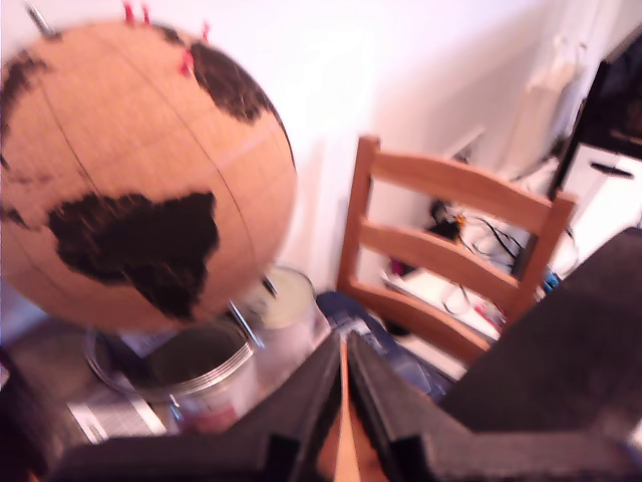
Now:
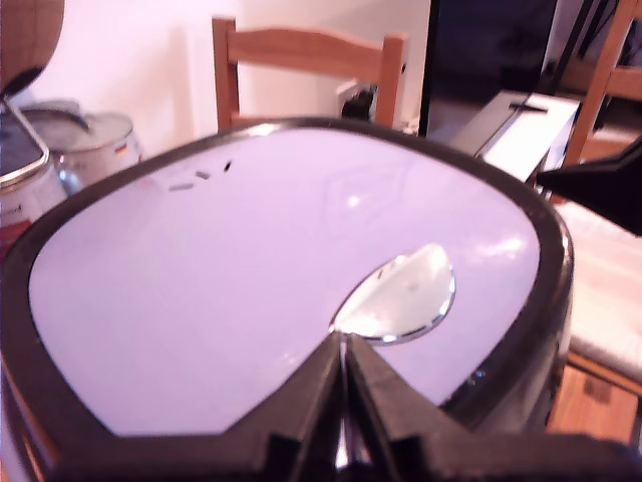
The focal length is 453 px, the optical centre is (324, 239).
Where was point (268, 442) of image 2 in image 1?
on the gripper
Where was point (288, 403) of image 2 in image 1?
on the gripper
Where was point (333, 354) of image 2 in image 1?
on the gripper
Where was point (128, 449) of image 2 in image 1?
on the gripper
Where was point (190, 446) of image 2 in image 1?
on the gripper
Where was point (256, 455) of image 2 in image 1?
on the gripper
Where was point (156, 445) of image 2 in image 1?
on the gripper
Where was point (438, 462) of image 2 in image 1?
on the gripper
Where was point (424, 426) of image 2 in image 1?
on the gripper
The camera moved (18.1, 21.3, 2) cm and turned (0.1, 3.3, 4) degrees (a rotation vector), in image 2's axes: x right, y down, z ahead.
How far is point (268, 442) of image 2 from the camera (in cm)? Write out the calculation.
Match in image 1: it moves with the camera, so can't triangulate
Depth by eye ≈ 5.8 cm
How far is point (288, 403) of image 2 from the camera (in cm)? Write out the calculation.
Match in image 1: it moves with the camera, so can't triangulate
Depth by eye ≈ 9.0 cm
